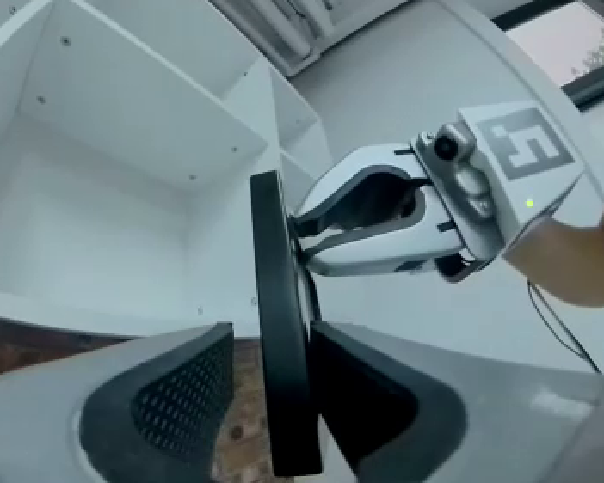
- Which has the lower depth value, pixel (90, 313) or pixel (345, 138)?
- pixel (90, 313)
- Pixel (400, 61): less than 200 cm from camera? Yes or no?
- yes
- Distance from camera: which is greater, pixel (343, 310) or pixel (90, 234)?
- pixel (343, 310)
- What's the distance between pixel (453, 103) and pixel (400, 61)?
- 40.1 cm
- What distance separates pixel (453, 103) from the camera?
- 93.3 cm
